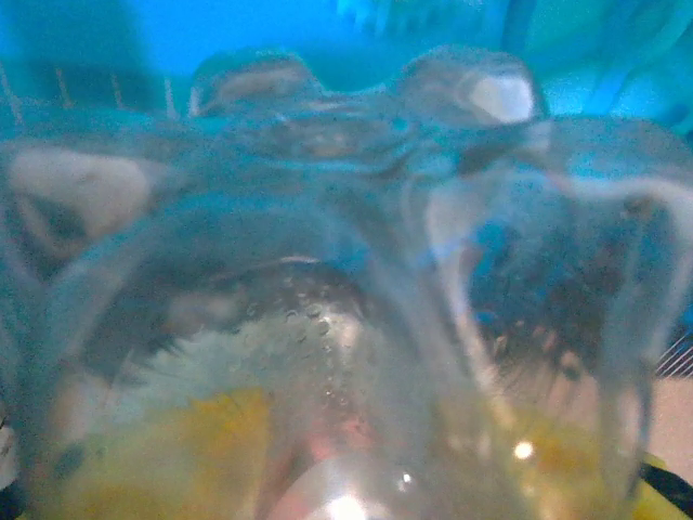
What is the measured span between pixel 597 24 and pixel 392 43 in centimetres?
15.7

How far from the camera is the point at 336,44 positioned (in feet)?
1.02

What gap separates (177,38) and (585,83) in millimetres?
324

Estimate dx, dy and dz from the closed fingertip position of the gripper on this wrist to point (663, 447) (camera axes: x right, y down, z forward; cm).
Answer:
(45.8, 23.9, 51.2)

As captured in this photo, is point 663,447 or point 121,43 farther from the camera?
point 663,447

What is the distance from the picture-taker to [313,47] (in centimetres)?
31.0

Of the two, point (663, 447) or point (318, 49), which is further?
point (663, 447)

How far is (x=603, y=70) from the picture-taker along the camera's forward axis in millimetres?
341

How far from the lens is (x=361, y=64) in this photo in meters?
0.32

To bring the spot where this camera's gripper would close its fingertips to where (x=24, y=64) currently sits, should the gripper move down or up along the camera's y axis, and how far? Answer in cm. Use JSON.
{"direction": "up", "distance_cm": 17.3}

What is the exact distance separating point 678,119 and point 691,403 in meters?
0.53

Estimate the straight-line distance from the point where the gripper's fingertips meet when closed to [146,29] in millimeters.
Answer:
311

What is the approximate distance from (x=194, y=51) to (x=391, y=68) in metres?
0.15

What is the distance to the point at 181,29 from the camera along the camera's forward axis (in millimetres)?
293

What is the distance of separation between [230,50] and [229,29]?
0.045ft

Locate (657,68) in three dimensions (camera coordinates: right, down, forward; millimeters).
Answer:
(257, -157, 344)

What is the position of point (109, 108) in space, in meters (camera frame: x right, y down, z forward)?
(-0.184, -0.117, 0.324)

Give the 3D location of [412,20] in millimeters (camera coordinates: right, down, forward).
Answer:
(48, -174, 303)

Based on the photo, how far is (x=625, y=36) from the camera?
0.32 m

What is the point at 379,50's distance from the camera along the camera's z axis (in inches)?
12.41

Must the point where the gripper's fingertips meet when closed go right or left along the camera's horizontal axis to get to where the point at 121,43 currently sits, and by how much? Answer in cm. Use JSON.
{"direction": "left", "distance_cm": 16.0}

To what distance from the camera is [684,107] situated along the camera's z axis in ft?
1.21

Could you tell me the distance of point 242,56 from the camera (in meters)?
0.31

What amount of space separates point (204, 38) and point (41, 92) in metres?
0.13
